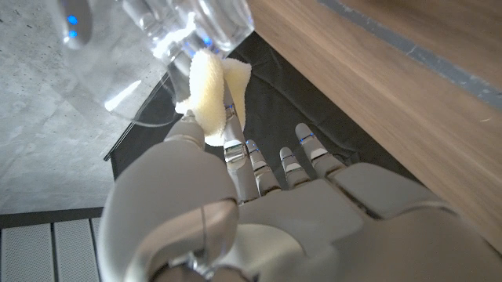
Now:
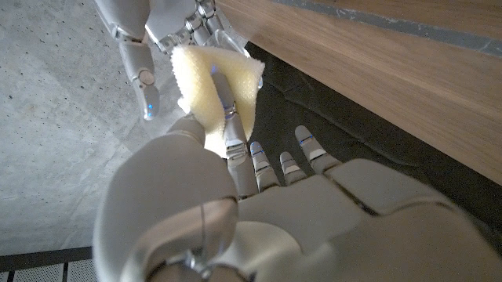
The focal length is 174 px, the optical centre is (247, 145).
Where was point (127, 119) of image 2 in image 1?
[70, 71]
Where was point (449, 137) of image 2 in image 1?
[381, 128]
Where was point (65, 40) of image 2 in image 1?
out of view
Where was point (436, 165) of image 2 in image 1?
[369, 151]
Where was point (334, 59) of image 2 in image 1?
[300, 40]
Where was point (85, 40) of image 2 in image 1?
out of view
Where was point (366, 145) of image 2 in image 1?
[319, 128]
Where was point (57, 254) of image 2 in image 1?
out of view
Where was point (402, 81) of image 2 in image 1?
[352, 72]
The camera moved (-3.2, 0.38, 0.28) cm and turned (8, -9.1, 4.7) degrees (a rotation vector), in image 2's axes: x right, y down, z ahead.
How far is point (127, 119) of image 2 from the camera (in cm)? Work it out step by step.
In image 1: (70, 71)
Lens distortion: small, but non-square pixels can throw off triangulation
Estimated depth ≈ 78.5 cm
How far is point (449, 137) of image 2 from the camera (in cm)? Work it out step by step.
In image 1: (381, 128)
Lens distortion: small
Corrected for the turn = (381, 128) rotated by (-8, 9.1, -4.7) degrees = (429, 138)
Shift in x = 429 − 449 = -20 px
Pixels from centre = 429 − 247 = 182 px
Depth = (focal length × move right − pixels from centre × move ahead) ÷ shift = (174 × (-3.2) − 182 × 0.28) ÷ (-20) = (-556.8 − 50.96) ÷ (-20) = -607.76 ÷ (-20) = 30.4 cm
